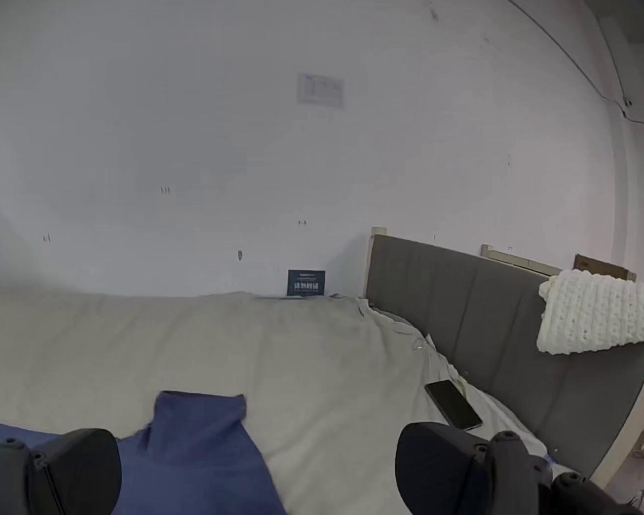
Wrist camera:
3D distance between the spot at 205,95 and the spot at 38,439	52 in.
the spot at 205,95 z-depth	41 in.
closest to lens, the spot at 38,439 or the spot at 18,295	The spot at 38,439.
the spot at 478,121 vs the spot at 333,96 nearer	The spot at 333,96.
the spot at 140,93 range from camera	37 in.
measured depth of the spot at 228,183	45 in.
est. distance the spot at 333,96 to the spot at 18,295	69 in.
